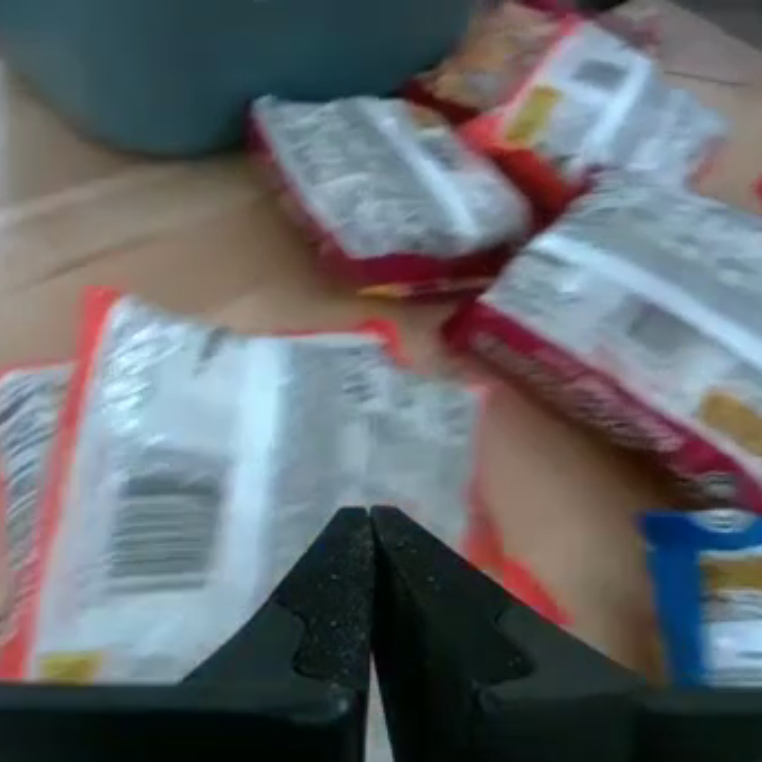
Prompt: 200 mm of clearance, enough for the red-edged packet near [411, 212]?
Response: yes

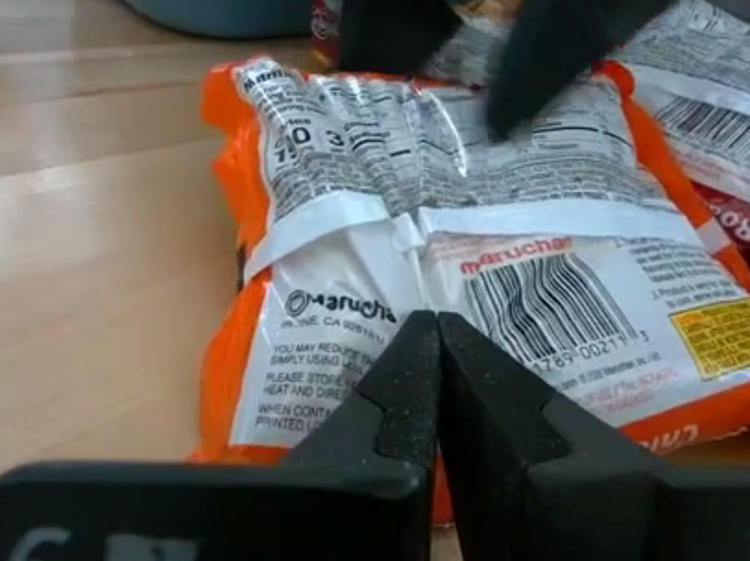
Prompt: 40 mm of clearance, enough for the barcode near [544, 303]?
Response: yes

